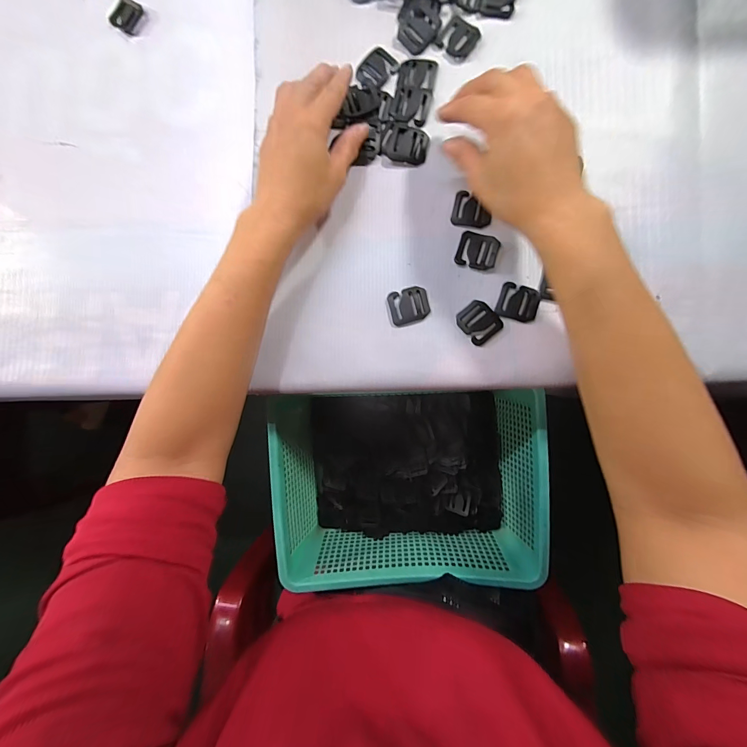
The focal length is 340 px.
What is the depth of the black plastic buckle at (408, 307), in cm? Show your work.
Edge pixels: (388, 311), (428, 301)
True size ~ 3.7 cm
Apparent size = sqrt((428 - 388)**2 + (311 - 301)**2) = 41 px
Depth = focal length * true size / apparent size = 340 * 3.7 / 41 = 30.7 cm
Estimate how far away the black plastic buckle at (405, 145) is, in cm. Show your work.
Edge pixels: (380, 144), (429, 144)
True size ~ 4.4 cm
Apparent size = 429 - 380 = 49 px
Depth = focal length * true size / apparent size = 340 * 4.4 / 49 = 30.5 cm
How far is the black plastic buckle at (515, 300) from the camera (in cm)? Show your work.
Edge pixels: (498, 297), (538, 309)
True size ~ 3.6 cm
Apparent size = sqrt((538 - 498)**2 + (309 - 297)**2) = 42 px
Depth = focal length * true size / apparent size = 340 * 3.6 / 42 = 29.1 cm
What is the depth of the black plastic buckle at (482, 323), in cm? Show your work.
Edge pixels: (465, 306), (492, 337)
True size ~ 3.6 cm
Apparent size = sqrt((492 - 465)**2 + (337 - 306)**2) = 41 px
Depth = focal length * true size / apparent size = 340 * 3.6 / 41 = 29.9 cm
